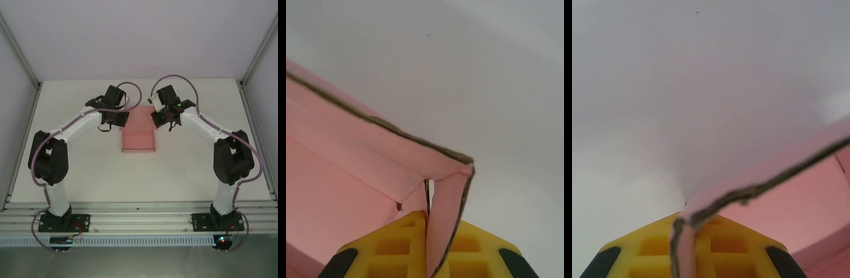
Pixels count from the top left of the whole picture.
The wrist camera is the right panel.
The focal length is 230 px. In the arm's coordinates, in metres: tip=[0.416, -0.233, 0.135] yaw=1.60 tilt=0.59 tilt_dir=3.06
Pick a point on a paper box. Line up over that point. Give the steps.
Paper box: pixel (802, 208)
Going straight down, the gripper lands at: (680, 193)
Error right in the image ≈ 0.109 m
Error up in the image ≈ -0.014 m
Image right, in the arm's axes = (cos(yaw), sin(yaw)) = (cos(1.60), sin(1.60)) = (-0.029, 1.000)
Image up, in the arm's axes = (-sin(yaw), cos(yaw)) = (-1.000, -0.029)
Move = error right × image right + error up × image up = 0.109 × (-0.029, 1.000) + (-0.014) × (-1.000, -0.029) = (0.011, 0.109) m
Target = tip + move = (0.416, -0.233) + (0.011, 0.109) = (0.427, -0.124) m
Distance to move = √(0.011² + 0.109²) = 0.110 m
Lined up before the move (within 0.02 m)? 0.110 ≥ 0.02, so no
